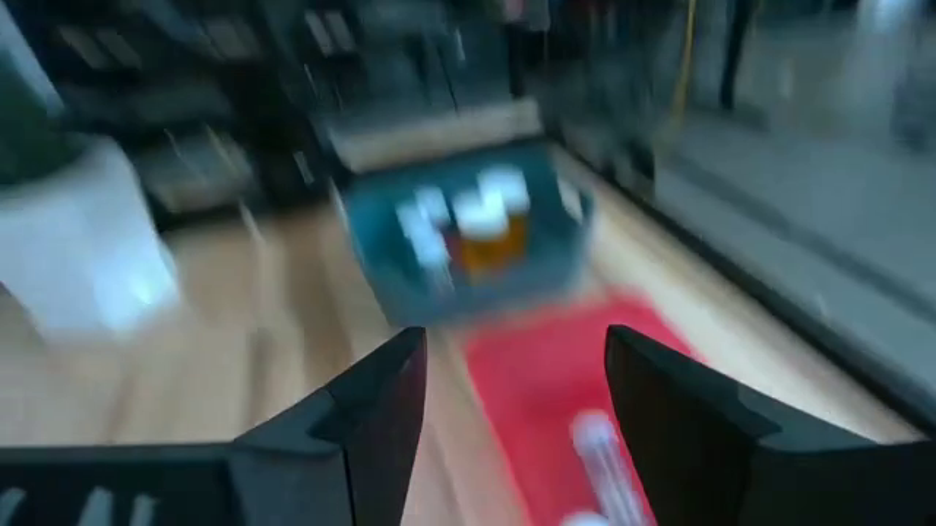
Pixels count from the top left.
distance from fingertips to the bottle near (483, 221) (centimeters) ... 30.5
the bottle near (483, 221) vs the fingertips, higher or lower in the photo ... higher
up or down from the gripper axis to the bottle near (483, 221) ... down
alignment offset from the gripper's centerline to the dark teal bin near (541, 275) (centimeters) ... right: 4.1; down: 9.3
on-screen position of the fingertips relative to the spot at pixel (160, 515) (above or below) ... above
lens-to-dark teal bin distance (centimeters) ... 39.8
